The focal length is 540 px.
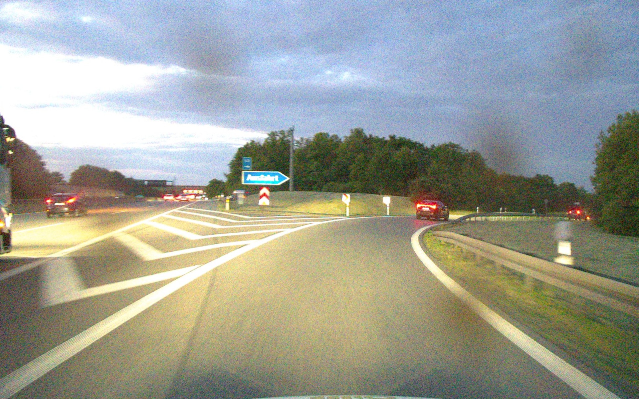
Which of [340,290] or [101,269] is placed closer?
[340,290]

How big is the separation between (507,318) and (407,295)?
1.80 m

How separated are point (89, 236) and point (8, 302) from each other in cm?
1139

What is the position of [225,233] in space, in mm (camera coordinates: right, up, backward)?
(-3281, -1115, -18855)

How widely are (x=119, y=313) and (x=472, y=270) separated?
793cm

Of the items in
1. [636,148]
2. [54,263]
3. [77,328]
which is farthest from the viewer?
[636,148]

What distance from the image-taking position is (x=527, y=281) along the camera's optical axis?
957 cm

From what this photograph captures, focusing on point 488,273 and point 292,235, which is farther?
point 292,235

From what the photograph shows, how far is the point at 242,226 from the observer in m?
22.8

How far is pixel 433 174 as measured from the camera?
78194 mm

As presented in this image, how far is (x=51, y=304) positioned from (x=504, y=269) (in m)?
8.93

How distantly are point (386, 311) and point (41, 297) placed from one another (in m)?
4.87

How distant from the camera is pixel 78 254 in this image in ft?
42.4

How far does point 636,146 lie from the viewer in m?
49.7

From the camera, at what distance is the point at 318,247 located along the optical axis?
15483 millimetres

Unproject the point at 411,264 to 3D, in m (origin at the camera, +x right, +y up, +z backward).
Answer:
(2.13, -1.44, -12.45)

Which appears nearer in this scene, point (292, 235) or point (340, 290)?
point (340, 290)

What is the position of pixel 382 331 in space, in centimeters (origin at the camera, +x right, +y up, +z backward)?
(72, -143, -616)

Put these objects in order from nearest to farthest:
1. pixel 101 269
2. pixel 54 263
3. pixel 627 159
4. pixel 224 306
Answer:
pixel 224 306, pixel 101 269, pixel 54 263, pixel 627 159

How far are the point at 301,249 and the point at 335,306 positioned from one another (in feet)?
23.2

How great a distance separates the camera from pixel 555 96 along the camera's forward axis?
7358 millimetres

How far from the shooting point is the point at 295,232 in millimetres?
20369

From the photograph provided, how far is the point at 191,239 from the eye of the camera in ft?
53.4
